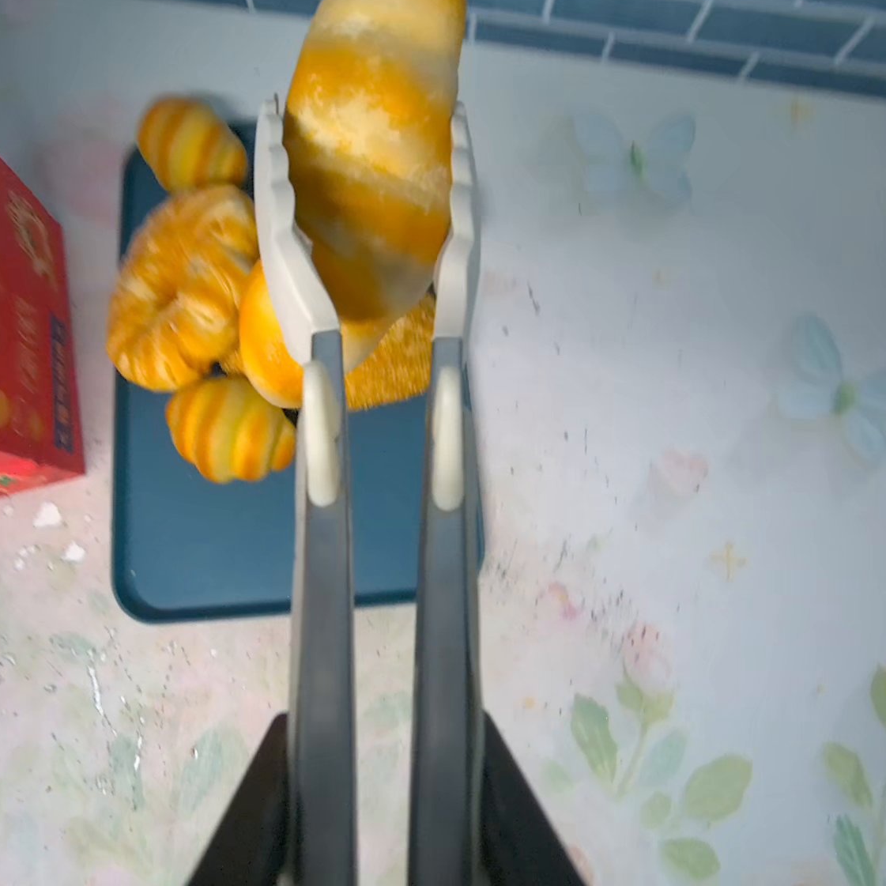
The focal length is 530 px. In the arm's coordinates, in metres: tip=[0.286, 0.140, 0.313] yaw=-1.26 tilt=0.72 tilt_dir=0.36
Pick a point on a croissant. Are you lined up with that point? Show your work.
Croissant: pixel (374, 45)
Where the gripper would land if it went straight down: (368, 741)
Offset right in the picture: about 0.001 m
Offset up in the picture: about 0.154 m
Picture right, in the arm's axes = (cos(yaw), sin(yaw)) = (cos(-1.26), sin(-1.26)) = (0.306, -0.952)
Picture up, in the arm's axes = (-sin(yaw), cos(yaw)) = (0.952, 0.306)
Move = offset right * picture right + offset up * picture up = 0.001 * (0.306, -0.952) + 0.154 * (0.952, 0.306) = (0.147, 0.046) m
Goal = tip + move = (0.286, 0.140) + (0.147, 0.046) = (0.433, 0.186) m
Length of the move = sqrt(0.147^2 + 0.046^2) = 0.154 m
Lined up (within 0.02 m)? 0.154 >= 0.02, so no
